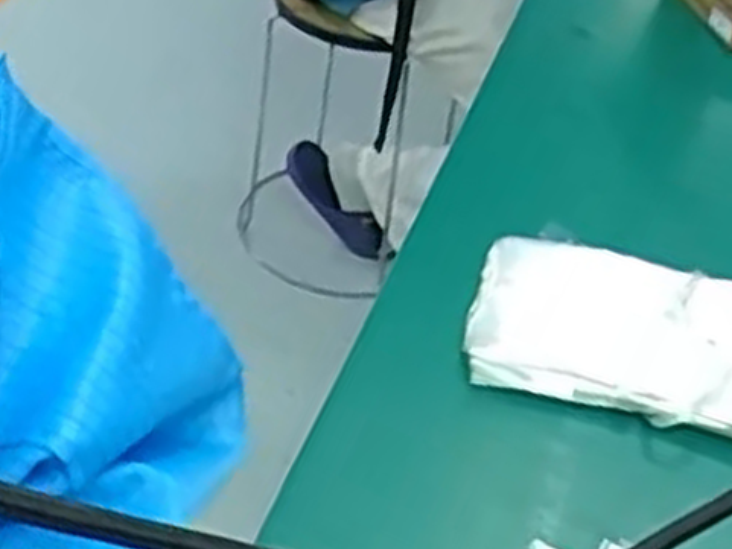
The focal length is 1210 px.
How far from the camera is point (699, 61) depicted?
1056mm

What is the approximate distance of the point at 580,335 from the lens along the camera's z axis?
717 mm

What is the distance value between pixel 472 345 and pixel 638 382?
3.66 inches

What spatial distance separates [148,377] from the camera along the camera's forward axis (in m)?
0.327

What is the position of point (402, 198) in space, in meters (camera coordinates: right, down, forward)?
(0.057, -0.121, 1.911)

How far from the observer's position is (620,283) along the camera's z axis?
75.7 cm

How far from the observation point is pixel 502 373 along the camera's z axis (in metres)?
0.700

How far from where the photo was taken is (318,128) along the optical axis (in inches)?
80.57

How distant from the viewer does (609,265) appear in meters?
0.770

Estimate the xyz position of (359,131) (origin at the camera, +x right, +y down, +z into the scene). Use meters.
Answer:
(-0.011, -0.240, 2.011)

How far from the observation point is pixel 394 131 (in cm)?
183.5

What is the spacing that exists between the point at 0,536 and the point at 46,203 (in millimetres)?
86

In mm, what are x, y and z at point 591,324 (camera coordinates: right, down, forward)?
(130, 28, 722)

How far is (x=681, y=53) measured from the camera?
1.051 m
